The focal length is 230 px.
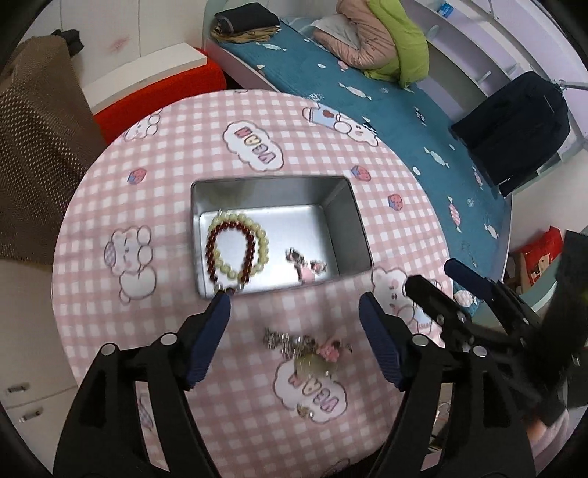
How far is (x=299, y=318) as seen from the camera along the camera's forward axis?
219 mm

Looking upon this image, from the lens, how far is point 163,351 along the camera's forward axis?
0.07 meters

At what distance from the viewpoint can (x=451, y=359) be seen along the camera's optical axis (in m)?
0.06

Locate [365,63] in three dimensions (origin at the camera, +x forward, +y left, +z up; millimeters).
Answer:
(905, -383, 933)

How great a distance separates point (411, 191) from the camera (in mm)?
329

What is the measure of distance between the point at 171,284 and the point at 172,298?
0.01 metres

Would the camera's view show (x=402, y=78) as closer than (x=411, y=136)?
No

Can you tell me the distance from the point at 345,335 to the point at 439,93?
5.783 ft

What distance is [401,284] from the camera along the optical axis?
26.6 cm

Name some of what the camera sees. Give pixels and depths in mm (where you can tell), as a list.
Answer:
- small pink charm [307,275]
- dark red bead bracelet [211,245]
- silver metal tin [347,224]: 217 mm
- cream bead bracelet [263,246]

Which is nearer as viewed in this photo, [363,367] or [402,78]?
[363,367]

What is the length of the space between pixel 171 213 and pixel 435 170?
1021 millimetres

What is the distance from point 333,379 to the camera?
205 mm

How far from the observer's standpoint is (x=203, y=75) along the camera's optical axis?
80.9cm

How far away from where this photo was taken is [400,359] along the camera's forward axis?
0.220 feet

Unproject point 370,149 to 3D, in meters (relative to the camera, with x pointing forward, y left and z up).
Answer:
(0.333, -0.123, 0.142)

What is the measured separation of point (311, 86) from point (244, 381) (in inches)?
38.57

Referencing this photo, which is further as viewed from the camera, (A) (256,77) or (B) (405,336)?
(A) (256,77)
